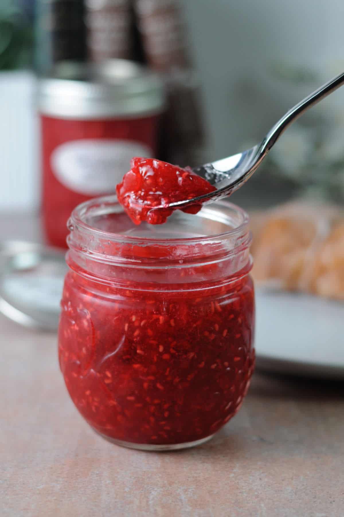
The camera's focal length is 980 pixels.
the jar rim compared to the blurred jar in background at (93, 132), nearer - The jar rim.
the metal jar lid at (100, 90) compared to the jar neck, nearer - The jar neck.
true width of the blurred jar in background at (93, 132) - 7.4 cm.
longest extent of the jar base - 4.3 cm.
greater longest dimension the blurred jar in background at (93, 132) vs the jar rim - The blurred jar in background.
gripper opening for the jar of raspberry jam at (158, 322) - 6.9 cm.
the jar neck measured length - 6.4 cm.
